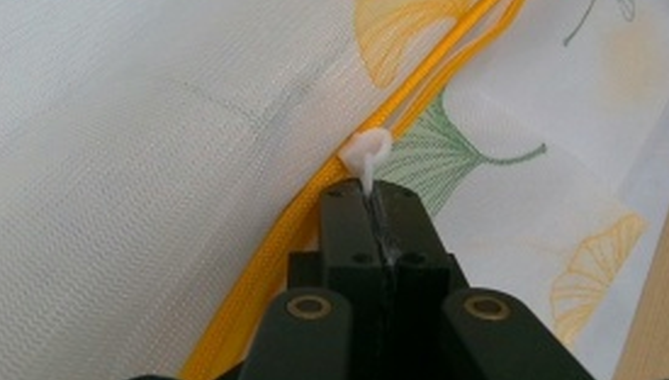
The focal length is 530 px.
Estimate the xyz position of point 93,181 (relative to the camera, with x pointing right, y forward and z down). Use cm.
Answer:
(-4.7, 10.0, -0.2)

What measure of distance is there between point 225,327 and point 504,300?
0.058m

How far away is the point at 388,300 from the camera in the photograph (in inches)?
3.30

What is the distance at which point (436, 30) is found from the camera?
0.167 meters

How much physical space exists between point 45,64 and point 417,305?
0.093 m

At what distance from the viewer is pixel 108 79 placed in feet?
0.392

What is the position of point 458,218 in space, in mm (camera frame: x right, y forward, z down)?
(36, 156, 8)

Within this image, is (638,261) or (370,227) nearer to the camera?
(370,227)

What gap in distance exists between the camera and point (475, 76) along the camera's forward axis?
0.576 feet

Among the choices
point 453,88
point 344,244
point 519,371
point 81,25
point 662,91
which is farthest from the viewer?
point 662,91

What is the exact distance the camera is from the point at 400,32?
15.7 centimetres

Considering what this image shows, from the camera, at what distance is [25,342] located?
0.083m

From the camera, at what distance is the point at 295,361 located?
64 millimetres

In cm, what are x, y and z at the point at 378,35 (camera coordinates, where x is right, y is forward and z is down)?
(1.2, 15.0, -4.3)

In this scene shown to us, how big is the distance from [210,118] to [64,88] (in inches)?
1.37

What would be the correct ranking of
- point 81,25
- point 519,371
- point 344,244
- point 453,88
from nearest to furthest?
point 519,371, point 344,244, point 81,25, point 453,88

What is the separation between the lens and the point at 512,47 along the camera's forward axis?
189 mm

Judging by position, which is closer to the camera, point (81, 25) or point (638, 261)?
point (81, 25)

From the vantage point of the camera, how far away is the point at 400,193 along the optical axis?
11.5 cm

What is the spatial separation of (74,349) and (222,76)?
2.42 inches

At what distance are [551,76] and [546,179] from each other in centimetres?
4.3

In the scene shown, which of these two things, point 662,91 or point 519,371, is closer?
point 519,371

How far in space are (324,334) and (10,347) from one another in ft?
0.185
